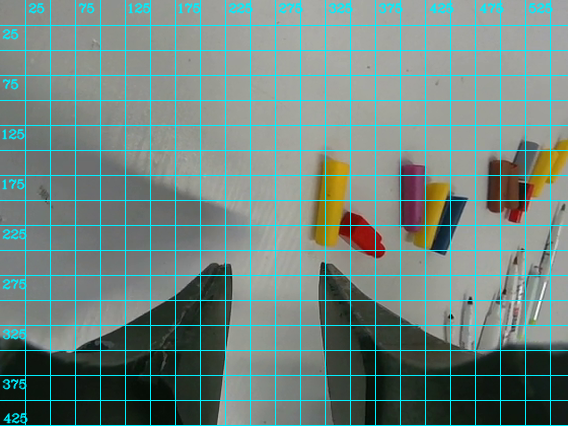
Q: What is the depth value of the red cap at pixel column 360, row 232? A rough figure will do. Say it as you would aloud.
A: twenty centimetres
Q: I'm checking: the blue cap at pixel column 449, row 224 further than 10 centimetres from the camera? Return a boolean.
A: true
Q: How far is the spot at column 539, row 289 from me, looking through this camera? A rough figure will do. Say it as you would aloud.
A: forty-three centimetres
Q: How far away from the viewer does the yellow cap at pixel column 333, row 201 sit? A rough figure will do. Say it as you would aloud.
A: nineteen centimetres
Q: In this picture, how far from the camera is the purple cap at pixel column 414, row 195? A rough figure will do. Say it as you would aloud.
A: twenty-three centimetres
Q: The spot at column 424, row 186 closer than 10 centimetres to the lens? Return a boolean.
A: false
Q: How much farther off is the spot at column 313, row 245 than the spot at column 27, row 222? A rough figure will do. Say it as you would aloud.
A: eight centimetres
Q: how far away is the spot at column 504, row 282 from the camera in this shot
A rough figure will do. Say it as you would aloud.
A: thirty-eight centimetres
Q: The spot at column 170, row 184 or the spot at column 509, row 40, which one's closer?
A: the spot at column 170, row 184
